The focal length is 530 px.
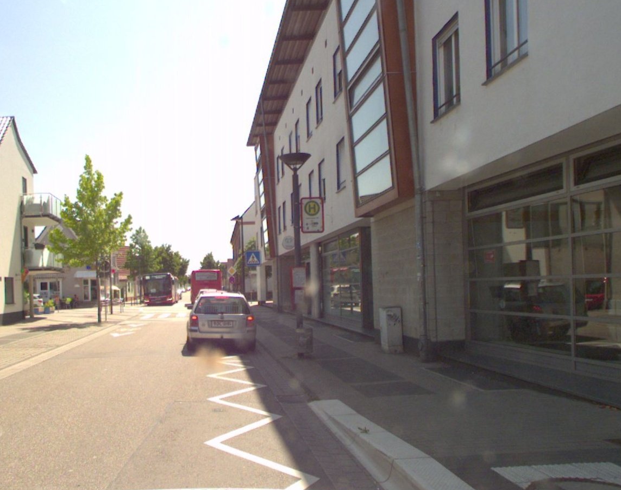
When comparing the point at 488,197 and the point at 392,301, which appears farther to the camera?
the point at 392,301

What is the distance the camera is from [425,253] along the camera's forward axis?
1066 cm

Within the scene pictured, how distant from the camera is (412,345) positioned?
447 inches

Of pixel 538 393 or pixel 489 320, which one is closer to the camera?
pixel 538 393

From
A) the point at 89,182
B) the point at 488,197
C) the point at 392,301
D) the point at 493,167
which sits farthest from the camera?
the point at 89,182

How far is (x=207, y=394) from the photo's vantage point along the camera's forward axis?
7222 mm

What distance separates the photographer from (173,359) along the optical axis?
1076 centimetres

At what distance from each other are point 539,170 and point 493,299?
2508 millimetres

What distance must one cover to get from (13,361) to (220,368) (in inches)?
202

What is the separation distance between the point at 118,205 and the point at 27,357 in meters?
14.5

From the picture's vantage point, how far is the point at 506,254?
10872mm

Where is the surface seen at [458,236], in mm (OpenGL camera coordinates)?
(2623, 119, -10646)

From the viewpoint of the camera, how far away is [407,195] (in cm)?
1081

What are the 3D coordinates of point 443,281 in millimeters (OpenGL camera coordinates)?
(2353, -710, -10564)

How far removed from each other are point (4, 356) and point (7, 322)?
47.8ft

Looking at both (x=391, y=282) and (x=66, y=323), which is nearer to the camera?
(x=391, y=282)

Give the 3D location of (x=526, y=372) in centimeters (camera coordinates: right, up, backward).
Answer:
(287, -177, -795)

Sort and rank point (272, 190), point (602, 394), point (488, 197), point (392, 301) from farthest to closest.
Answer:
point (272, 190), point (392, 301), point (488, 197), point (602, 394)

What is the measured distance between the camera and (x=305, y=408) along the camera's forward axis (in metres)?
6.82

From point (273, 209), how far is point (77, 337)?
15.6 meters

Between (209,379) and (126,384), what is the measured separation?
4.57 feet

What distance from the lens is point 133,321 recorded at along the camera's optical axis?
25021 millimetres

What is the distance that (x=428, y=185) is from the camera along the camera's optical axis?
10.5 meters
